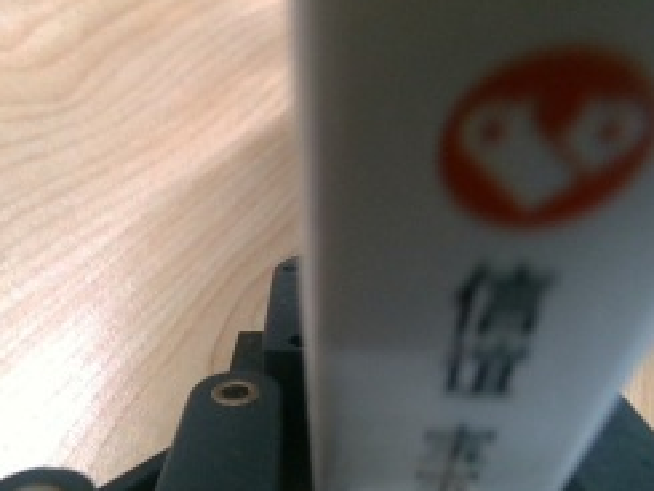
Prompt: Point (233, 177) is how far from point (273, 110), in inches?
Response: About 1.8 in

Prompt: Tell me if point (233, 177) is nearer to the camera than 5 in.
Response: No

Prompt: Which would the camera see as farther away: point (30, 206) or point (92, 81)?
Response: Point (92, 81)

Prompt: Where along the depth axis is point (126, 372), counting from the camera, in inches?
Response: About 5.3 in

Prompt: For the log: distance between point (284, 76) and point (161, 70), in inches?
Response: About 2.2 in

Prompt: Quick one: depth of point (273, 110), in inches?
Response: About 8.9 in

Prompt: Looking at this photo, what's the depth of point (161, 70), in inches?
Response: About 8.3 in

